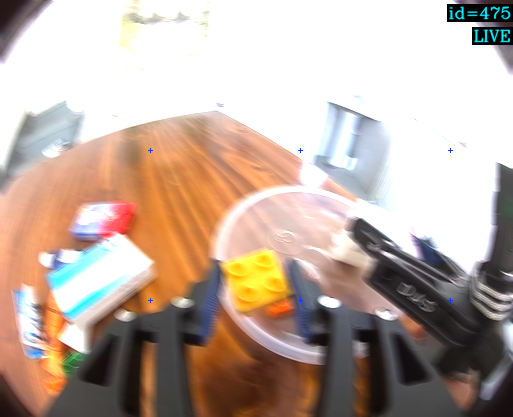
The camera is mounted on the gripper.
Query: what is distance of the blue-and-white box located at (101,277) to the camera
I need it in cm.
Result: 13.9
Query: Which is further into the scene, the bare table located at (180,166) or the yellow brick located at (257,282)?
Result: bare table
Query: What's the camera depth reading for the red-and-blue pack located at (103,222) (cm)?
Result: 20.5
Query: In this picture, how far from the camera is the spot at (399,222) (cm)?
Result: 15.9
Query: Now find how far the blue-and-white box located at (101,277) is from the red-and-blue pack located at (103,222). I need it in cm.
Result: 10.0
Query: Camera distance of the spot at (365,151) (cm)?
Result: 175.2
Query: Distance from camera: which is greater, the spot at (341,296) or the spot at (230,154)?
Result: spot at (230,154)
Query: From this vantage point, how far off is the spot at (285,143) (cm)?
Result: 123.8
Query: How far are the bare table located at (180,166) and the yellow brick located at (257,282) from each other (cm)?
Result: 31.2
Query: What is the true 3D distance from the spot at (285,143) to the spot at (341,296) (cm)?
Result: 119.6
